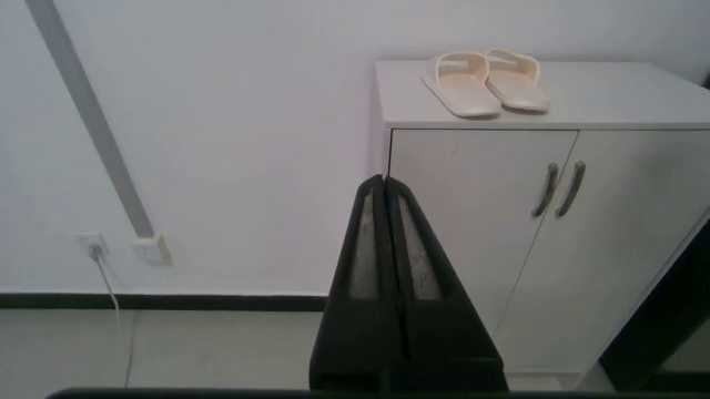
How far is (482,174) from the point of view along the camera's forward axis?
0.44 metres

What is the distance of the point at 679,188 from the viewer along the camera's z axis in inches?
18.30

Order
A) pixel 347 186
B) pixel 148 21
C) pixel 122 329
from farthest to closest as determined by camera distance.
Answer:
pixel 122 329 → pixel 347 186 → pixel 148 21

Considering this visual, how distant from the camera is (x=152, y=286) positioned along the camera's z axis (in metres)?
0.90

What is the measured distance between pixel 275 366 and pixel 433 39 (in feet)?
2.54

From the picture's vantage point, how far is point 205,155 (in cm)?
69.1

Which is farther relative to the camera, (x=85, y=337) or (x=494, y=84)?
(x=85, y=337)

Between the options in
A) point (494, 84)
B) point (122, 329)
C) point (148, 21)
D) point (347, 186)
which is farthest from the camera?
point (122, 329)

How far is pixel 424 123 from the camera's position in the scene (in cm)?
39.6

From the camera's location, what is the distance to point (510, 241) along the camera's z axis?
0.51m

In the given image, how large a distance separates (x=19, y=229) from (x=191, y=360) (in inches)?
18.85

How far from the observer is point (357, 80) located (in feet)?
2.02

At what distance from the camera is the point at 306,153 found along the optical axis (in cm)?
69.3

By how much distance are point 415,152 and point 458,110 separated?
0.07 metres

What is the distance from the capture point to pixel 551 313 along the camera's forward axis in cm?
61.4

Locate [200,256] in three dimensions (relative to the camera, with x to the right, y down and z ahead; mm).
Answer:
(-358, 123, 846)

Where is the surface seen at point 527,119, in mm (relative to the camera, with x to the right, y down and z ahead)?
(199, -97, 409)

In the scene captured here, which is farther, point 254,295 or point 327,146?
point 254,295

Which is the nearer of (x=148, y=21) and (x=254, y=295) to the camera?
(x=148, y=21)

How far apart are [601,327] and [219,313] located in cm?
85.6

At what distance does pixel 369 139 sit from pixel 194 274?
54.9 cm

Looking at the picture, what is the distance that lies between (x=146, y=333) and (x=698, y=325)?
117.6 centimetres

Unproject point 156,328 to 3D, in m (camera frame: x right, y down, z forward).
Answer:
(-0.497, 0.316, 0.910)
